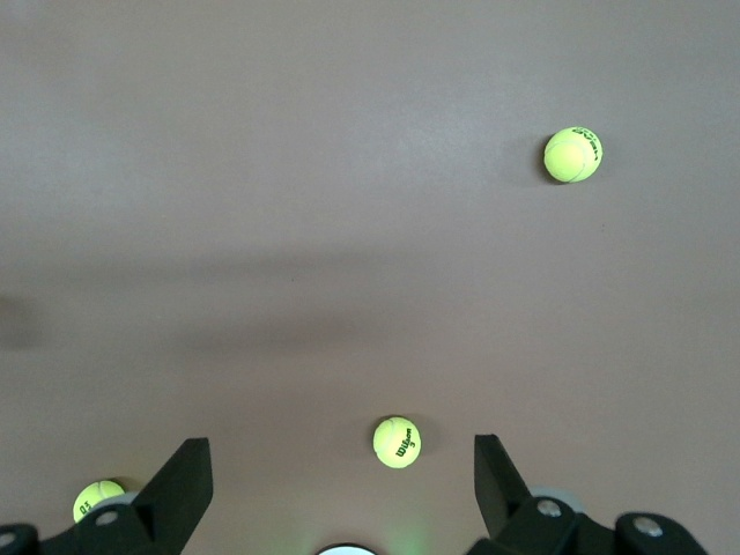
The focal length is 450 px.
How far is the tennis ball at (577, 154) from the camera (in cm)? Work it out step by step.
Actual span ≈ 6.4 cm
Edges: (545, 154), (601, 154)
Span in the image = 601 - 545 = 56 px
Depth = focal length · actual span / span in the image = 450 · 6.4 / 56 = 51.4 cm
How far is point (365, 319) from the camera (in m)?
0.642
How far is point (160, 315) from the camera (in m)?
0.648
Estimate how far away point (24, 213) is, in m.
0.622
